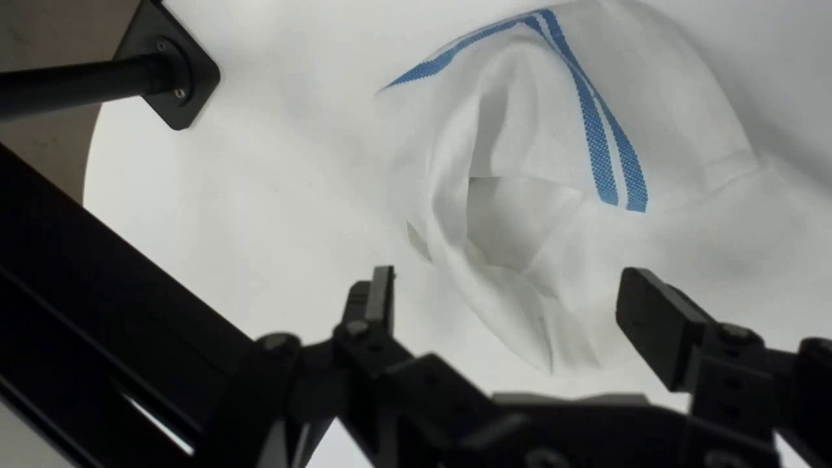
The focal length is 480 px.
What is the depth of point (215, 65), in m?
0.390
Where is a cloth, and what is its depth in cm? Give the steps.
Location: (573, 166)
Endpoints: (404, 235), (747, 140)
Size in the image = √((747 − 404)² + (235 − 140)²) = 356 px
True size ≈ 22.2 cm
Depth = focal length × true size ÷ size in the image = 480 × 22.2 ÷ 356 = 29.9 cm
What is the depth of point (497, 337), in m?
0.370
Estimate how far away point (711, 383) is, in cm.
9.5
